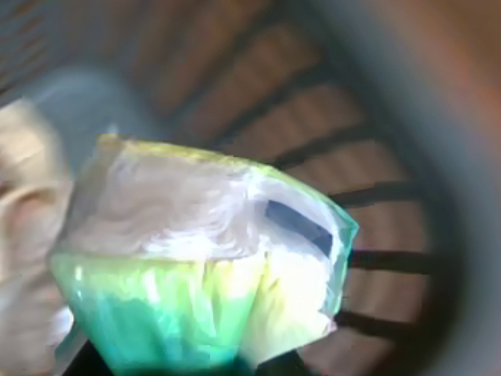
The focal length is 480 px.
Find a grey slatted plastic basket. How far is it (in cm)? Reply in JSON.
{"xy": [422, 119], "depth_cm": 19.9}
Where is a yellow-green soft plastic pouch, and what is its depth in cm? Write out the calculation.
Location: (202, 251)
Endpoints: (50, 260), (334, 323)
Size in the image = sqrt((334 - 50)^2 + (323 - 260)^2) = 291 px
Real size: about 4.3 cm
Depth = focal length * real size / size in the image = 480 * 4.3 / 291 = 7.1 cm
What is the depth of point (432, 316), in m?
0.202
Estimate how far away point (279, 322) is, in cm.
6.9
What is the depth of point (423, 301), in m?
0.210
